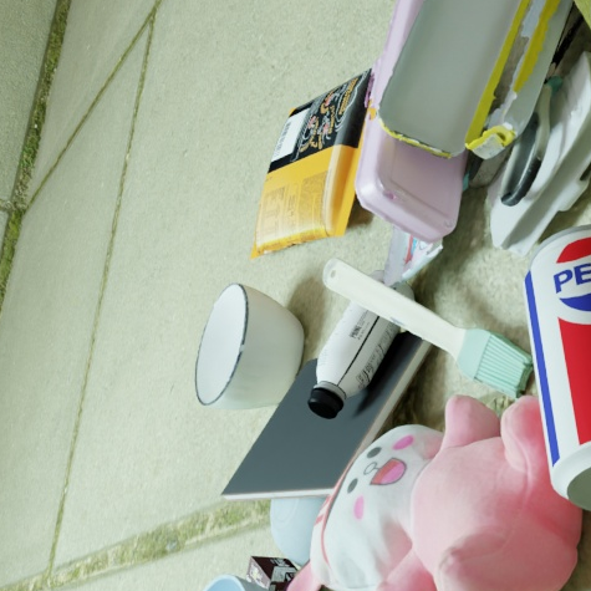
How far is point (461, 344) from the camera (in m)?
0.754
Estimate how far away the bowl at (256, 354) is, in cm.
102.6
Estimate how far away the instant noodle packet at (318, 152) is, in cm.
105.1
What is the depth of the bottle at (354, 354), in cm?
81.5
